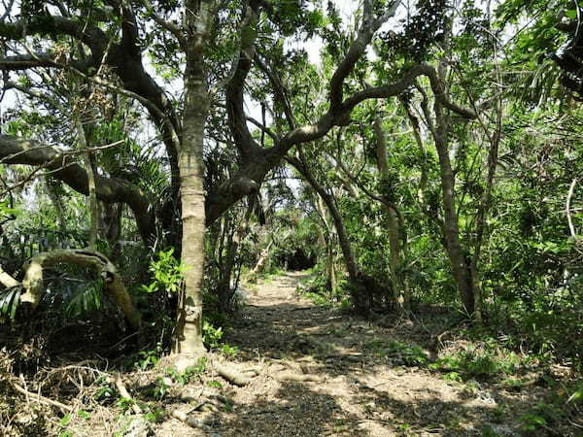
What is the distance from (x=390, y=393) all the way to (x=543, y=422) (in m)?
1.67

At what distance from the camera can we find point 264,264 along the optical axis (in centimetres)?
2172

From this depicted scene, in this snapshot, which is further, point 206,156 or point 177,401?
point 206,156

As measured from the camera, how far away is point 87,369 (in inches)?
154

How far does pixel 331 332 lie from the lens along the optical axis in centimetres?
718

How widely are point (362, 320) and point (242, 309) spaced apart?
9.91ft

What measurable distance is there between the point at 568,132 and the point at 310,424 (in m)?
4.14

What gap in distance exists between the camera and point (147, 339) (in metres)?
5.03

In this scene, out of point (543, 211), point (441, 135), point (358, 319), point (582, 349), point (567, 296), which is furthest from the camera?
point (358, 319)

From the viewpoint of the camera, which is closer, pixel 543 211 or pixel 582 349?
pixel 582 349

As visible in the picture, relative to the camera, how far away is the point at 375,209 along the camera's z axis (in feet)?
32.4

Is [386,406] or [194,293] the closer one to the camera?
[386,406]

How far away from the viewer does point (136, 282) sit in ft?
17.5

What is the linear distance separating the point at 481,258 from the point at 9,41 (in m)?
8.08

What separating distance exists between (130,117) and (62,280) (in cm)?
381

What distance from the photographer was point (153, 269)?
441 cm

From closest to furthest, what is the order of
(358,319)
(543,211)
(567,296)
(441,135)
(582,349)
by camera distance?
(582,349)
(567,296)
(543,211)
(441,135)
(358,319)

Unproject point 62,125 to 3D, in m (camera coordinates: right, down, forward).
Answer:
(-3.56, -1.44, 6.02)

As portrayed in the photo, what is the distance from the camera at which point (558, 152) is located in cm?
487

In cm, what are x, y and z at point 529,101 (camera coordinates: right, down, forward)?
(234, -115, 381)

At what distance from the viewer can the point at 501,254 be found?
6.19 m

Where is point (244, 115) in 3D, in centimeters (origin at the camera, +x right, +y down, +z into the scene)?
(-90, -197, 736)

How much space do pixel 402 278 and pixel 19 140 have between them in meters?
6.91
